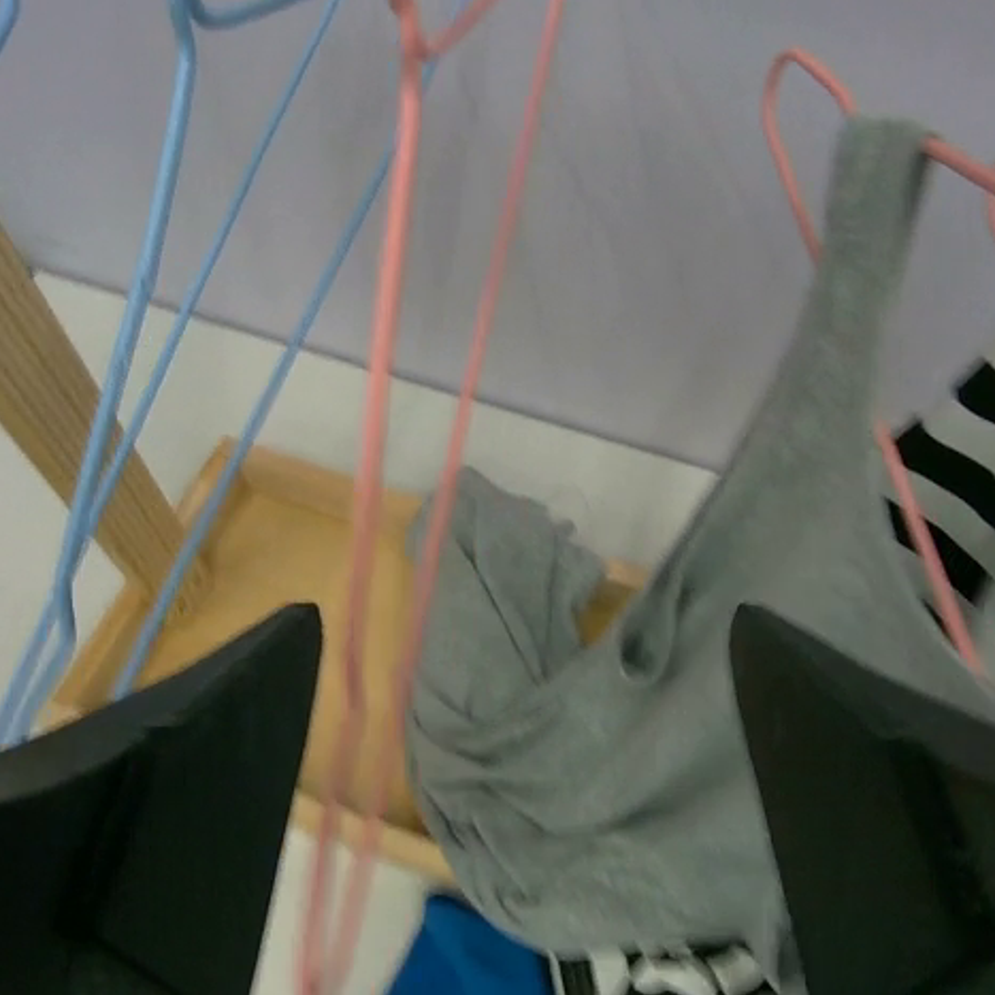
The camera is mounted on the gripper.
**Question:** If the hand keeps moving straight where it points, how far until the fingertips are level with the blue garment seen at (461, 972), in cm?
**Answer:** ~2.5 centimetres.

**Question:** In this wrist-cam shot, is the grey garment seen at (589, 787) on the left or the right side of the fingers?
**Answer:** Right.

**Question:** How should I move, left or right, to get my gripper in line with the blue garment seen at (461, 972)?
**Answer:** Left.

**Question:** how far till the fingertips are even with the grey garment seen at (589, 787)
Use cm.
**Answer:** ~11.2 centimetres.

